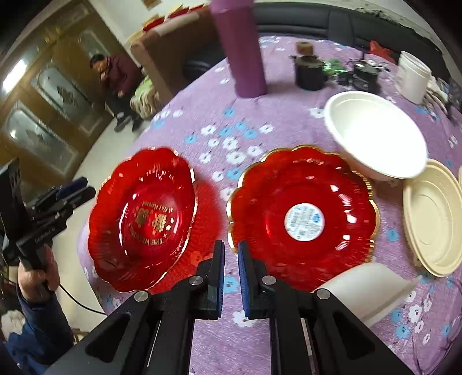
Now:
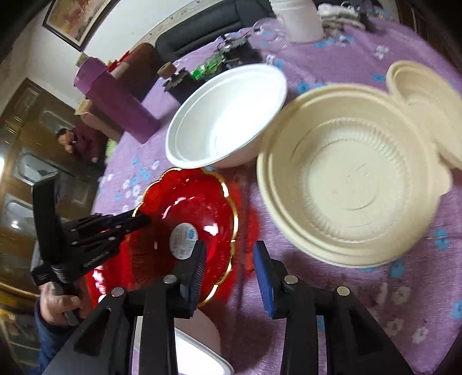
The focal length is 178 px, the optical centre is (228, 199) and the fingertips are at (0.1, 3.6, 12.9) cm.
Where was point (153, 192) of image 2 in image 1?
[281, 159]
